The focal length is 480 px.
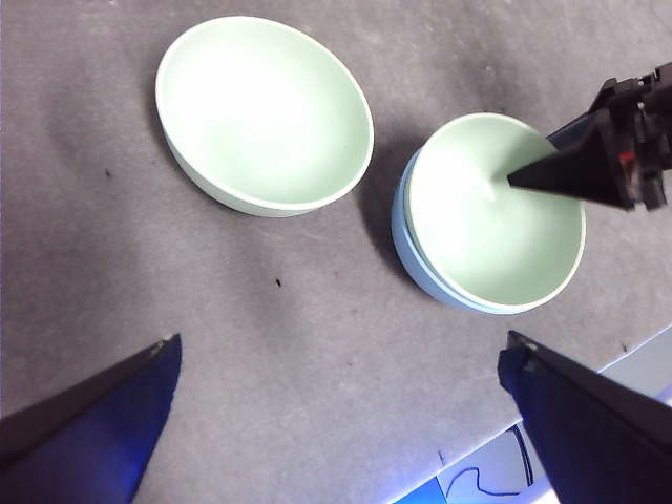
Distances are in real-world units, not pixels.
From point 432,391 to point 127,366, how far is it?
0.278m

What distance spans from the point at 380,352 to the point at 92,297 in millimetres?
183

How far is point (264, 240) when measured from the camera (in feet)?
1.066

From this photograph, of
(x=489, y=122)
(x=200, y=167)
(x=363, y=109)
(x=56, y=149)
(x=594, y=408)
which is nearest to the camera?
(x=594, y=408)

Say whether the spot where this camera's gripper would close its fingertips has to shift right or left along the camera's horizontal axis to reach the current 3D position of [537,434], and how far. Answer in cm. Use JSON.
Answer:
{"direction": "right", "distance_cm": 3.2}

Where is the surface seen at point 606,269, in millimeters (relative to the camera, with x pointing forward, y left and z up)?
(456, -250, -16)

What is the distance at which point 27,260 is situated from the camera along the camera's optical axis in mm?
263

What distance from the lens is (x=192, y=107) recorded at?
1.032 feet

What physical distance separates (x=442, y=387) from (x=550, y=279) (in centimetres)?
10.7

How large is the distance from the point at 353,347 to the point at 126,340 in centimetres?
14.0

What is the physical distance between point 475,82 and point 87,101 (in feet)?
1.129

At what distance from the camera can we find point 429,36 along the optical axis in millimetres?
469

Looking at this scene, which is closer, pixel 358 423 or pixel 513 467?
pixel 513 467

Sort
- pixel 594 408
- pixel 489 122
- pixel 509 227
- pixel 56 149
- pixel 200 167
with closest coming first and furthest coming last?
1. pixel 594 408
2. pixel 200 167
3. pixel 56 149
4. pixel 489 122
5. pixel 509 227

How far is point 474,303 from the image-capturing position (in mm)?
302

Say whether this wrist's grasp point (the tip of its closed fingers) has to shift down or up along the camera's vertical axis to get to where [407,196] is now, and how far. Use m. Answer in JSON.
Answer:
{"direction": "up", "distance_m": 0.067}

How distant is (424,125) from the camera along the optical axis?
425 mm

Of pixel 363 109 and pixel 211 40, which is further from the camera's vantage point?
pixel 363 109

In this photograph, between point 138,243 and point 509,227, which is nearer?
point 138,243

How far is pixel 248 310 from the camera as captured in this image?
0.303 meters

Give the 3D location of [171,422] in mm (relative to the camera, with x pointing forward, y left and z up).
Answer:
(87, 31, -31)

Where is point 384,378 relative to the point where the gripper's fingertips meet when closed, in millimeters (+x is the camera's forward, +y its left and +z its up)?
(202, -27, -56)

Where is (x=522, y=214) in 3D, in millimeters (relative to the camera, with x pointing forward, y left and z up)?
(384, -143, 31)

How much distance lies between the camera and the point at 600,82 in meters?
0.564

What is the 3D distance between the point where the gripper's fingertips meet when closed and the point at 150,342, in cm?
18.9

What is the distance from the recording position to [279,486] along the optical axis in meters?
0.276

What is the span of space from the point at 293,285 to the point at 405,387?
0.345ft
